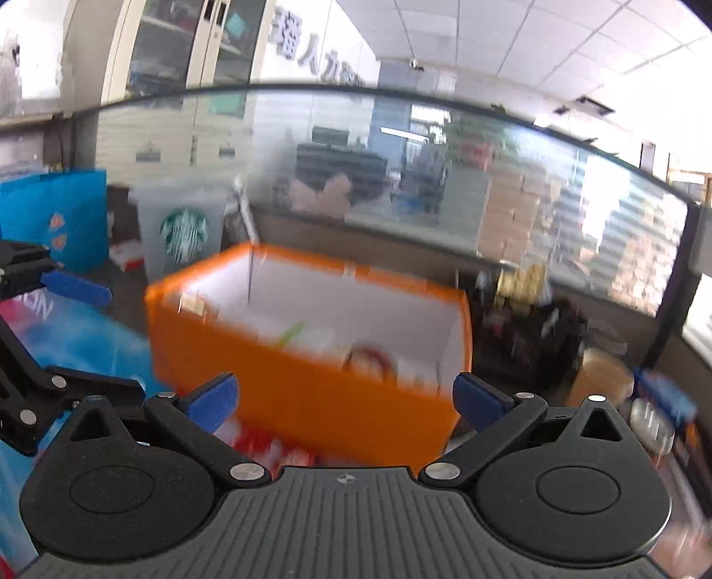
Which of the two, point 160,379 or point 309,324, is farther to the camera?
point 309,324

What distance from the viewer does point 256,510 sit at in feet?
0.15

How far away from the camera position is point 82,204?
45.6 cm

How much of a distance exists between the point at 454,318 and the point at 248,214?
1.091ft

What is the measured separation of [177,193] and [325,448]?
0.34m

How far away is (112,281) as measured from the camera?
487 millimetres

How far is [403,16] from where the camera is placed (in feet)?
8.14

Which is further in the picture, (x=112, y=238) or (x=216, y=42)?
(x=216, y=42)

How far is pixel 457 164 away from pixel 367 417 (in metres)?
0.37

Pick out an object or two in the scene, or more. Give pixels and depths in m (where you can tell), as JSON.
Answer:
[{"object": "black mesh organiser", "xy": [539, 329]}, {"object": "red-and-black tape roll", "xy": [371, 356], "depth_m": 0.338}, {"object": "blue bag", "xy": [53, 218]}]

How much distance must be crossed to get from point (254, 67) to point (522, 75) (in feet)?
12.71

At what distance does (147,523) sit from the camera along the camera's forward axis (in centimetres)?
3.7

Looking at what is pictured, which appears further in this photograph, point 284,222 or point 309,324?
point 284,222

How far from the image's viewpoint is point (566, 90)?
301.2 cm

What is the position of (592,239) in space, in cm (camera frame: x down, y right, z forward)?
(-8.6, 37.8, 39.5)

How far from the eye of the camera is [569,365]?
1.205ft

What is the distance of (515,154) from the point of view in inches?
15.64

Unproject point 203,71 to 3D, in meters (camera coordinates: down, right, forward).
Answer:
(-0.818, -0.512, 0.933)
